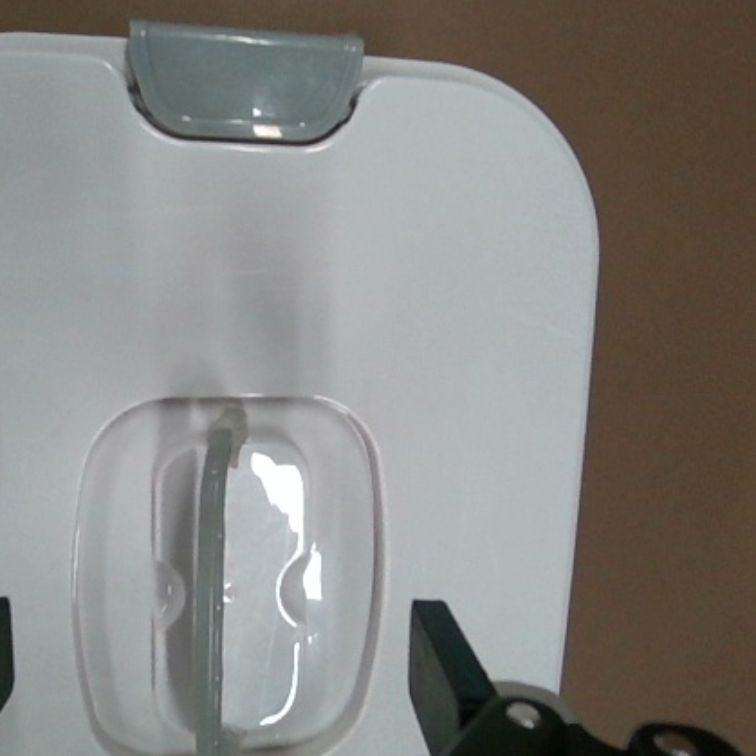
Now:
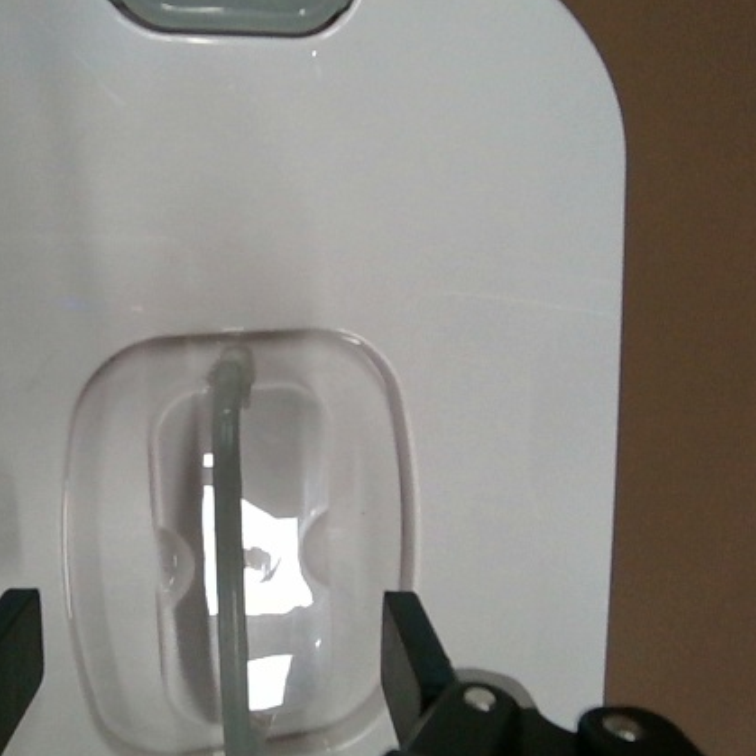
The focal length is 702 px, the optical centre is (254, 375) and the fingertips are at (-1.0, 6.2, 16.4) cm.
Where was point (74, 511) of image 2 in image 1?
[85, 543]
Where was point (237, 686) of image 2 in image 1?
[210, 700]
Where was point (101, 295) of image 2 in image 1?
[119, 359]
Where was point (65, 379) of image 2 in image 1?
[84, 430]
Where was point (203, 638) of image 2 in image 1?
[188, 657]
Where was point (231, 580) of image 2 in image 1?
[210, 605]
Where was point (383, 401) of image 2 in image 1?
[362, 461]
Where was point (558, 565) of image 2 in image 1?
[513, 610]
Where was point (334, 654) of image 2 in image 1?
[307, 678]
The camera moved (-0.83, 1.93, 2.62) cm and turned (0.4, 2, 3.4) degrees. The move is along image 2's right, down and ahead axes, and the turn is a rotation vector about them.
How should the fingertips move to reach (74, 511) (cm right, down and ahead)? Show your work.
Same point in image 1: (85, 543)
Lens distortion: small
With the camera's turn undone = (85, 543) rotated by (-0.4, -2, -3.4) degrees = (69, 560)
Parallax in y = 560 − 511 = 49 px
Pixels from centre = 560 − 375 = 185 px
Depth = (focal length × move down − pixels from centre × move ahead) ÷ parallax = (702 × 1.93 − 185 × 2.62) ÷ 49 = (1354.86 − 484.7) ÷ 49 = 870.16 ÷ 49 = 17.8 cm
Right of the camera = (x − centre x) × depth ÷ focal length = (74 − 254) × 17.8 ÷ 702 = -4.6 cm
Down from the camera = (y − centre y) × depth ÷ focal length = (511 − 375) × 17.8 ÷ 702 = 3.4 cm
From the fingertips = (right, down, depth) − fingertips = (-4.6, 3.4, 17.8) − (-1.0, 6.2, 16.4) = (-3.6, -2.8, 1.4) cm
Would the fingertips close on that exact spot? no
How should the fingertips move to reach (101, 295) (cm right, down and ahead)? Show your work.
Same point in image 1: (119, 359)
Lens distortion: small
With the camera's turn undone = (119, 359) rotated by (-0.4, -2, -3.4) degrees = (93, 373)
Parallax in y = 373 − 295 = 78 px
Pixels from centre = 373 − 375 = -2 px
Depth = (focal length × move down − pixels from centre × move ahead) ÷ parallax = (702 × 1.93 − (-2) × 2.62) ÷ 78 = (1354.86 − (-5.24)) ÷ 78 = 1360.1 ÷ 78 = 17.4 cm
Right of the camera = (x − centre x) × depth ÷ focal length = (101 − 254) × 17.4 ÷ 702 = -3.8 cm
Down from the camera = (y − centre y) × depth ÷ focal length = (295 − 375) × 17.4 ÷ 702 = -2.0 cm
From the fingertips = (right, down, depth) − fingertips = (-3.8, -2.0, 17.4) − (-1.0, 6.2, 16.4) = (-2.8, -8.2, 1.0) cm
Would the fingertips close on that exact spot? no
